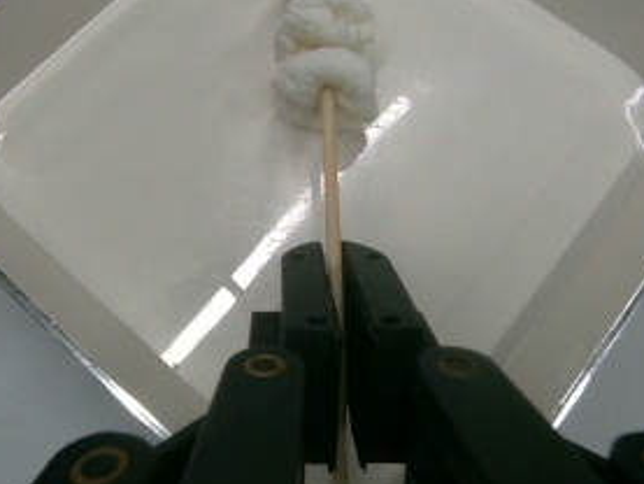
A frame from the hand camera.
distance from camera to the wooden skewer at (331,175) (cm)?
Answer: It's roughly 9.9 cm from the lens.
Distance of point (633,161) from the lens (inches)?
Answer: Point (633,161) sits about 5.2 in away.
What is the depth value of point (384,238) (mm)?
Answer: It's about 121 mm away.
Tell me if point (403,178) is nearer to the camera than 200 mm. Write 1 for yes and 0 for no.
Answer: 1
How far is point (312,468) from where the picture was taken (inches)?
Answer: The depth is 4.0 in.
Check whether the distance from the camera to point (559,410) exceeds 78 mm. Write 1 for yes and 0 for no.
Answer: 1
